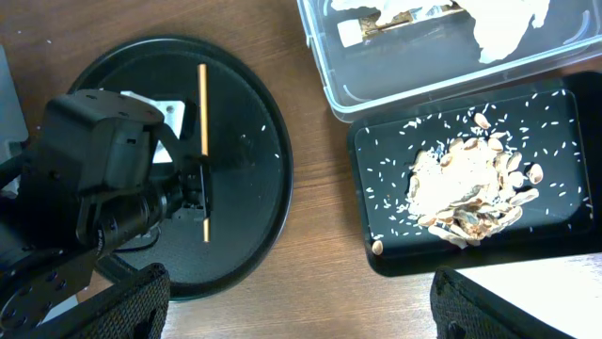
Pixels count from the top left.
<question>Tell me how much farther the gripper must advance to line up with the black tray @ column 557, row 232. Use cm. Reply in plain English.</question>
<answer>The black tray @ column 557, row 232: 22 cm.</answer>
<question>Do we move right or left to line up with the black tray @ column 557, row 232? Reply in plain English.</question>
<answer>Right, no doubt.</answer>
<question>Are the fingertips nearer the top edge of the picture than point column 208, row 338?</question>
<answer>Yes.</answer>
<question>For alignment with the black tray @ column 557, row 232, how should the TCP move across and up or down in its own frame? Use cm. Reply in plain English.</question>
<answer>Shift 30 cm to the right and 14 cm down.</answer>
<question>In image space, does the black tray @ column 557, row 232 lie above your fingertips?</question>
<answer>Yes.</answer>
